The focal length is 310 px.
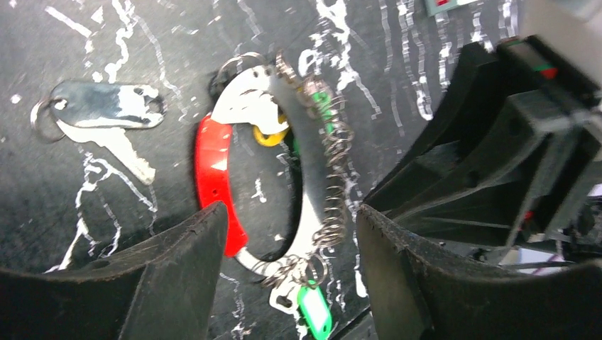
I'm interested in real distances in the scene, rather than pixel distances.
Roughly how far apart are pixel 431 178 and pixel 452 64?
9.11 inches

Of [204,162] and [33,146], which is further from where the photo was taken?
[204,162]

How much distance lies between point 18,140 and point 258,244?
13.0 cm

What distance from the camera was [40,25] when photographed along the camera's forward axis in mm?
131

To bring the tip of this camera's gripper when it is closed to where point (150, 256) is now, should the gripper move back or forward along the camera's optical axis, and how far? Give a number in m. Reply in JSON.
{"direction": "back", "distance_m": 0.069}

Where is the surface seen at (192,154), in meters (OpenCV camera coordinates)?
(-0.057, -0.010, 0.171)

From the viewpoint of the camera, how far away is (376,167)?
266 mm

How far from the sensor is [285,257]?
205 millimetres

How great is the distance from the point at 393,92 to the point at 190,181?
0.650 feet

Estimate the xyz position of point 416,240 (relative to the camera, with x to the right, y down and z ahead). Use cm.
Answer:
(3.8, 2.1, 9.6)

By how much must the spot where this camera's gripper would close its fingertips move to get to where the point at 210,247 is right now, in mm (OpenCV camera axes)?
(-31, 11, -31)

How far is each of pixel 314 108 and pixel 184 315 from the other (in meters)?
0.15

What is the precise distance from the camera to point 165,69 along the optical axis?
0.529 feet

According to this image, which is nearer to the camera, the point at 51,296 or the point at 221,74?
the point at 51,296

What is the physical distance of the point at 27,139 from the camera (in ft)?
0.42

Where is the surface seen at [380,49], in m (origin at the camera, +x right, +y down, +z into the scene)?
(0.074, -0.108, 0.265)

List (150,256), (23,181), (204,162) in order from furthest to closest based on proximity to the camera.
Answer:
(204,162) → (23,181) → (150,256)

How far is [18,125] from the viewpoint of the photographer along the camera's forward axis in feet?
0.42

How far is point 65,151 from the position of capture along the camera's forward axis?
0.14 metres

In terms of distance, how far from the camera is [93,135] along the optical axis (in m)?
0.14

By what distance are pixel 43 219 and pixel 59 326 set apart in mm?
111

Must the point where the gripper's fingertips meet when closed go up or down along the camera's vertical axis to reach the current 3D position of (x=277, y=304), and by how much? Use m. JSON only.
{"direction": "down", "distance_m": 0.070}

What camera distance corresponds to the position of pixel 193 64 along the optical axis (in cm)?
17.0

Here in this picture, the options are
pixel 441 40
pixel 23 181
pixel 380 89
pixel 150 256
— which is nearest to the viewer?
pixel 150 256

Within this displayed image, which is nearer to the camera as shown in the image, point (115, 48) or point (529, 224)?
point (115, 48)

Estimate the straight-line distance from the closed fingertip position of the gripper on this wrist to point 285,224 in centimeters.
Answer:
6.2

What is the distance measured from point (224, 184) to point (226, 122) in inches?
1.40
